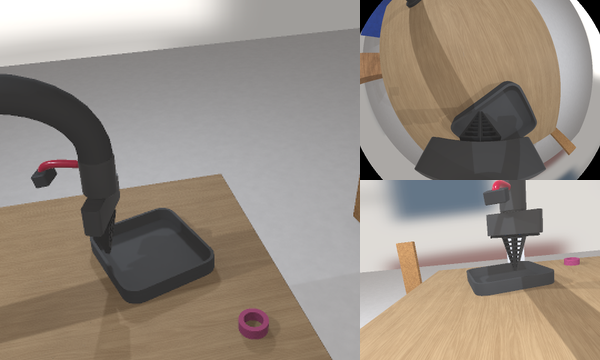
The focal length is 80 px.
What is the direct line distance between the tray at column 500, row 112 and the spot at pixel column 410, row 29? Answer in mm.
400
Measure the spot at pixel column 459, row 103 to the spot at pixel column 495, row 124, straight line. Answer in mm.
121
How far back from the lens is the tray at column 500, row 112? Answer in mm.
219
Please report the distance between the lens and the spot at pixel column 470, row 9. Answer in mm.
148
